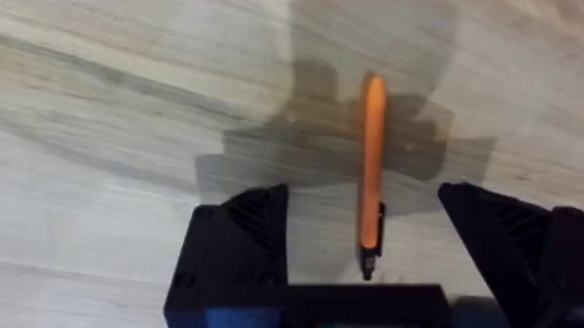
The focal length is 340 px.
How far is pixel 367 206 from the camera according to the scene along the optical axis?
212 millimetres

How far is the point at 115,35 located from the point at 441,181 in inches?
7.93

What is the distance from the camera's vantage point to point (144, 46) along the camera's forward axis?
15.7 cm

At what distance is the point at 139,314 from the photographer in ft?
0.777

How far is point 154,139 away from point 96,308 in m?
0.137

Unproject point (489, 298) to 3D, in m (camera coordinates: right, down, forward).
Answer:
(0.167, 0.114, 0.286)

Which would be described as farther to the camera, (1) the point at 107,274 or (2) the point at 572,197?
(2) the point at 572,197

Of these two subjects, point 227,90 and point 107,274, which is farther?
point 107,274

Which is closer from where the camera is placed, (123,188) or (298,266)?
(123,188)

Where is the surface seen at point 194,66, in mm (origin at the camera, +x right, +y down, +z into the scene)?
(-48, -47, 164)

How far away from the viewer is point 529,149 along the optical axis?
21.7 cm

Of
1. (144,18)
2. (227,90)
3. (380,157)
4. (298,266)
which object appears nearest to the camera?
(144,18)

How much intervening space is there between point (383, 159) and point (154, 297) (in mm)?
180

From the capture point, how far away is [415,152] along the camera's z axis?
20.6 centimetres

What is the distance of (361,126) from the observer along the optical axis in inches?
7.56

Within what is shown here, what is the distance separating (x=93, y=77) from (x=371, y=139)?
0.478 feet

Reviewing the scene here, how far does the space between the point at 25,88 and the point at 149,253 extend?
114 mm

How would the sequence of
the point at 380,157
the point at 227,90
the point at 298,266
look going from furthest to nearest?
1. the point at 298,266
2. the point at 380,157
3. the point at 227,90

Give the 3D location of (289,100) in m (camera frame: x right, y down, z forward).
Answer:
(-0.001, -0.034, 0.179)

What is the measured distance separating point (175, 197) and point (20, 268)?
4.28 inches

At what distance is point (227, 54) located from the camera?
0.537 ft

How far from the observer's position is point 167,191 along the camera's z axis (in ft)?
0.638

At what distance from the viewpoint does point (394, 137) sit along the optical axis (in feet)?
0.653
